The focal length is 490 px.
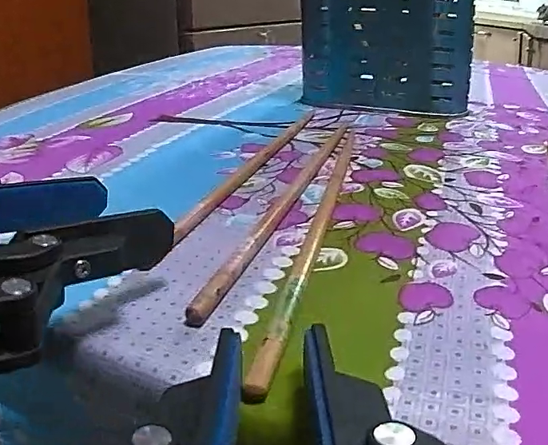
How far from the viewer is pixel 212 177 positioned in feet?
0.867

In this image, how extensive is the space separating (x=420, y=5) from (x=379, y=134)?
0.375 ft

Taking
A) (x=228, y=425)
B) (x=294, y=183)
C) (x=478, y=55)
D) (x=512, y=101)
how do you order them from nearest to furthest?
(x=228, y=425)
(x=294, y=183)
(x=512, y=101)
(x=478, y=55)

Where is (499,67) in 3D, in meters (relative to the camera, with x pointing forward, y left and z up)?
(0.677, -0.349, 0.241)

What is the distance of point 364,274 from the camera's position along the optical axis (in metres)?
0.173

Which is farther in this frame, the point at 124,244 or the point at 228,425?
the point at 124,244

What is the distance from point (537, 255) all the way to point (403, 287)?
0.065 meters

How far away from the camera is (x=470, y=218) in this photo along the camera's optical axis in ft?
0.691

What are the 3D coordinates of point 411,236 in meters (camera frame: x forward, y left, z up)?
(0.197, -0.057, -0.006)

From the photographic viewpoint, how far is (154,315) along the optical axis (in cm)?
15.4

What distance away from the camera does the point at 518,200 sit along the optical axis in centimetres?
22.8

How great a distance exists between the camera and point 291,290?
0.538ft

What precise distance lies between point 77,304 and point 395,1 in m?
0.317

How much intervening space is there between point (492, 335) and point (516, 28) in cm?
321.2

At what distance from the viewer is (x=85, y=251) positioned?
13.1 cm

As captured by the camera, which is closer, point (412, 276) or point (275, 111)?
point (412, 276)

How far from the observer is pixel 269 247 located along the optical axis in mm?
193
